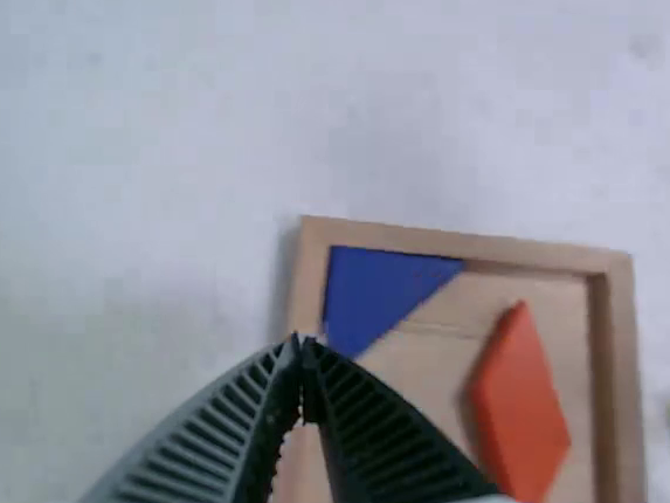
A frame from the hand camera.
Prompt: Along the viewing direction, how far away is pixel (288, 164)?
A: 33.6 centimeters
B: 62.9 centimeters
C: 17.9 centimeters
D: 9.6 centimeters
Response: C

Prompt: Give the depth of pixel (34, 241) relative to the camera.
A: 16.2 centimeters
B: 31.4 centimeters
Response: A

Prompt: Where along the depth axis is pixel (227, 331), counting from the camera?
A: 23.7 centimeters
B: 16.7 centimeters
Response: B

